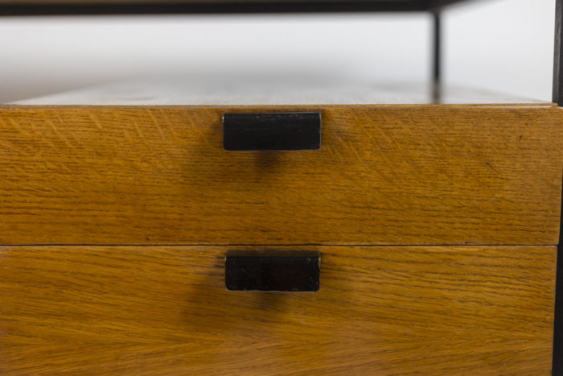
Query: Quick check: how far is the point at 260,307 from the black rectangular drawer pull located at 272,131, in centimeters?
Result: approx 14.3 cm
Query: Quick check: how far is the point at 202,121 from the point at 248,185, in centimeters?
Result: approx 6.2 cm
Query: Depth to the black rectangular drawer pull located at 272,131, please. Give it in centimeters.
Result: Looks like 66.1 cm.
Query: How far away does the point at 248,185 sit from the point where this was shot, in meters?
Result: About 0.675 m from the camera.
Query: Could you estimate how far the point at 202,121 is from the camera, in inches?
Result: Depth: 26.0 in.
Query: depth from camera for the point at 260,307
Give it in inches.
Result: Depth: 27.2 in.
